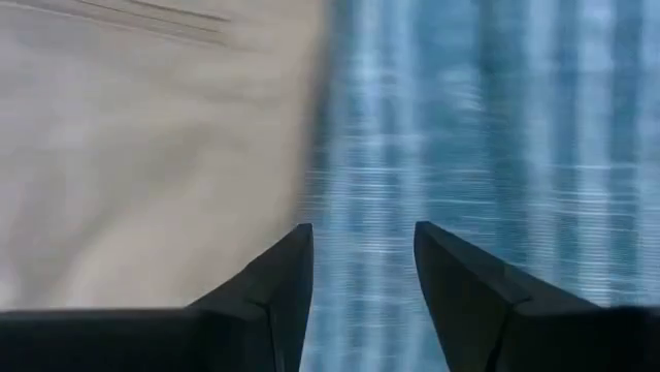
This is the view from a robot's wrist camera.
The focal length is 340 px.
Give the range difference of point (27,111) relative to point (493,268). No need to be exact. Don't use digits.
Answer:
thirteen centimetres
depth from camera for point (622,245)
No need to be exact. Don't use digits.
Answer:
sixteen centimetres
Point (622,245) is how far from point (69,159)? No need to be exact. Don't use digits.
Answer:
thirty-one centimetres
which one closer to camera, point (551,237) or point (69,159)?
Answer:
point (551,237)
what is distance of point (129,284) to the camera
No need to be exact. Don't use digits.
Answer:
nineteen centimetres
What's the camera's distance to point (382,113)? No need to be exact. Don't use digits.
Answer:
eighteen centimetres
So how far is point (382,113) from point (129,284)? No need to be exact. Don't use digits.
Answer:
eighteen centimetres
